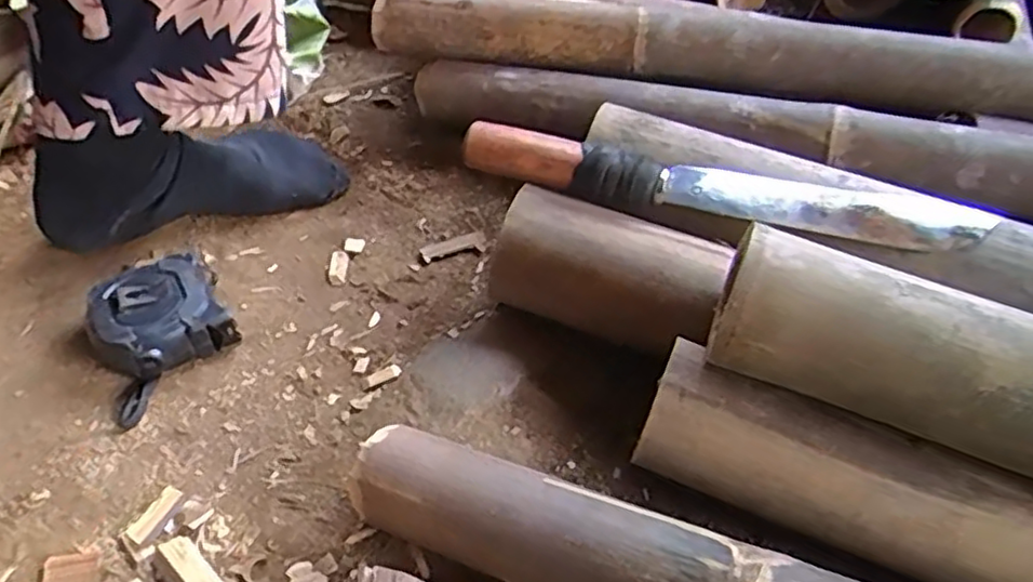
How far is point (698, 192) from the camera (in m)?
0.46
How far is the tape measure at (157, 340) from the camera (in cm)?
48.3
